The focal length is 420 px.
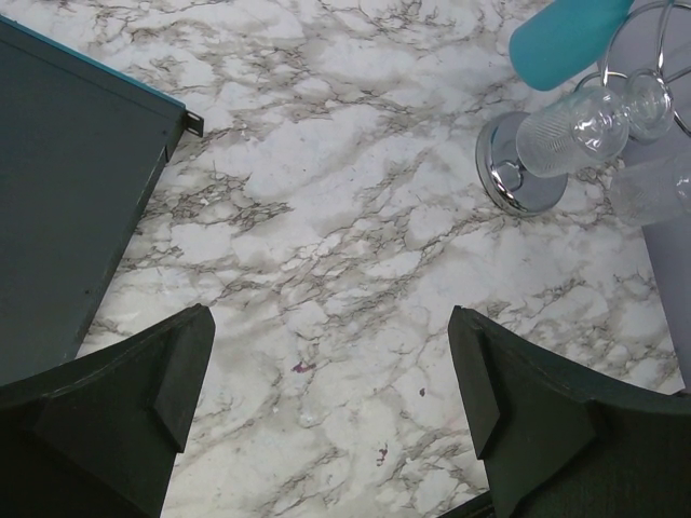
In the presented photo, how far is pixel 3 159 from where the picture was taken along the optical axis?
0.335 metres

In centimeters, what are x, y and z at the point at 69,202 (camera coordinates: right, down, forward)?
(-23.2, -5.1, 34.7)

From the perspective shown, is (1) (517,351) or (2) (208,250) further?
(2) (208,250)

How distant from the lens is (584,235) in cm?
61.9

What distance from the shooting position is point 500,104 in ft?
1.939

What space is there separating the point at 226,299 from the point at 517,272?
0.377m

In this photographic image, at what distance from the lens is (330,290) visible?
1.532ft

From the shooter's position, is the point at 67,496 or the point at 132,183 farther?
the point at 132,183

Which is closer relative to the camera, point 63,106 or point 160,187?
point 63,106

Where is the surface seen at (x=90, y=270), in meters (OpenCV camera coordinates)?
(-0.214, 0.005, 0.346)

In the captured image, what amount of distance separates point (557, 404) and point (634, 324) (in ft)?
2.251

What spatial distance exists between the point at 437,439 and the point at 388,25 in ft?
1.696

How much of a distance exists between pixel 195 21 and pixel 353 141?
212 millimetres

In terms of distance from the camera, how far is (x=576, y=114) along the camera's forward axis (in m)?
0.362

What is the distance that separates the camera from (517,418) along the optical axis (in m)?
0.095

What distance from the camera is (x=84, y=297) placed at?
34.3cm

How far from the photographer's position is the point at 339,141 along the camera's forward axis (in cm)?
49.4

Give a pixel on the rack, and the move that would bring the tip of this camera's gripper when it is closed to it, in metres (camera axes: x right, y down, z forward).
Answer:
[520, 178], offset (0.236, -0.133, 0.413)
